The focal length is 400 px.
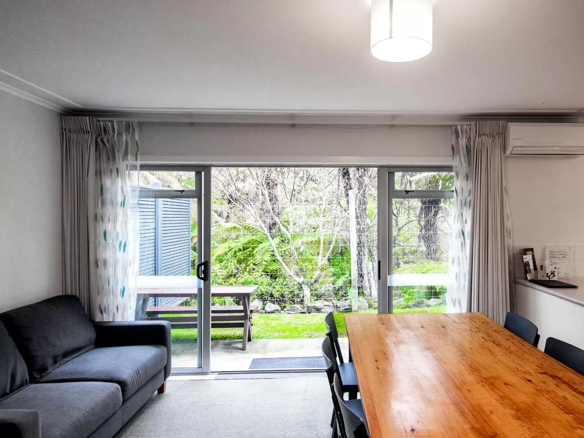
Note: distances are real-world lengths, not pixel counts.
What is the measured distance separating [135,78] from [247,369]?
3.06 metres

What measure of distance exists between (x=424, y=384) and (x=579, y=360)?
89cm

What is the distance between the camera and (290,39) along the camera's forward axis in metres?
2.17

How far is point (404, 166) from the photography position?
407 cm

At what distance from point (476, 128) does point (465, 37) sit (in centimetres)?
186

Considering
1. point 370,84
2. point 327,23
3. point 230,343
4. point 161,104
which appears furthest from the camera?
point 230,343

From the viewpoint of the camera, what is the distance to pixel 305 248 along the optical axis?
604 cm

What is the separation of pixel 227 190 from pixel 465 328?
3996 millimetres

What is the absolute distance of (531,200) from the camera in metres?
3.91

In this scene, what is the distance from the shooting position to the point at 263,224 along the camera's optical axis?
6.01m

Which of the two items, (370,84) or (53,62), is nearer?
(53,62)

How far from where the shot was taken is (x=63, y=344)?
289cm

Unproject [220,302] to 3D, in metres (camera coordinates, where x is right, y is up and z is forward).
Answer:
(-1.01, -1.19, 5.65)

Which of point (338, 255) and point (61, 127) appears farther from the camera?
point (338, 255)

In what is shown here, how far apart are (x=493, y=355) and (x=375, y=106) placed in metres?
2.20

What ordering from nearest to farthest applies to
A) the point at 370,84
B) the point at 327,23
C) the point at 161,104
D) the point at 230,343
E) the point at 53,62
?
the point at 327,23
the point at 53,62
the point at 370,84
the point at 161,104
the point at 230,343

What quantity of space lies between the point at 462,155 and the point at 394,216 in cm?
85

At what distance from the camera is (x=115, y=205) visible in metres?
3.70

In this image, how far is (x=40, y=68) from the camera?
2570 mm

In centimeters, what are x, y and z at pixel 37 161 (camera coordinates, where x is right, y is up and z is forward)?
(-211, 48, 327)

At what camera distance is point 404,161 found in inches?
154

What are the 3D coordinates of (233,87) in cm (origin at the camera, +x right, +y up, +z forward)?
(-43, 98, 298)

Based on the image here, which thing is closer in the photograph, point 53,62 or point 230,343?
point 53,62
